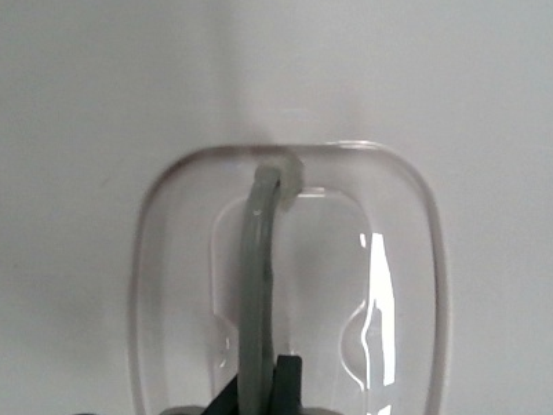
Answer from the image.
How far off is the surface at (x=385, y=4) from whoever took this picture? 173 mm.
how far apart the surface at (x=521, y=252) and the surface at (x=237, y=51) 120 mm.
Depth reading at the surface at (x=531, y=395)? 195 mm.
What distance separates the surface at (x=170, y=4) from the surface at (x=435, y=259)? 124 mm.
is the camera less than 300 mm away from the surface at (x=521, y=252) Yes.
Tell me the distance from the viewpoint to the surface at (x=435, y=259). 187 mm.
